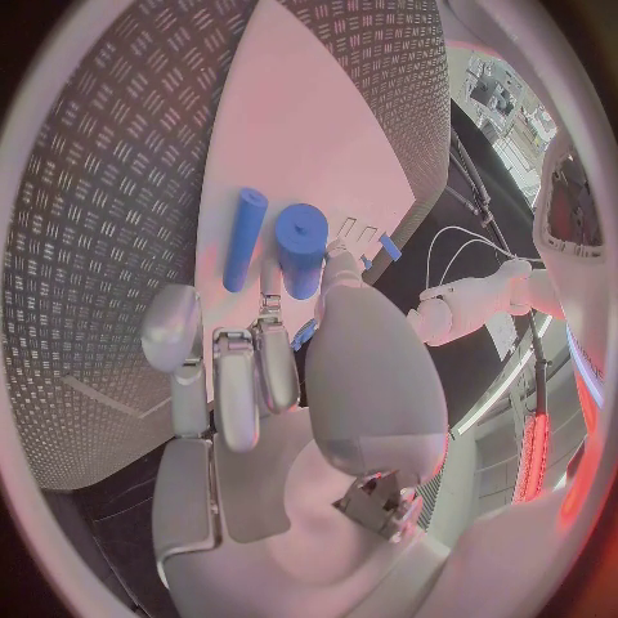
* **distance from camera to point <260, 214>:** 3.0 in
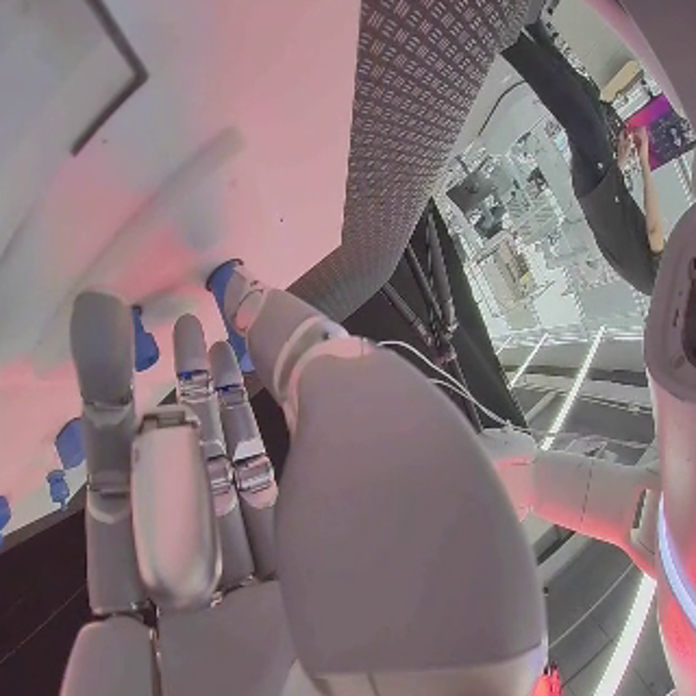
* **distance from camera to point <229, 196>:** 4.1 in
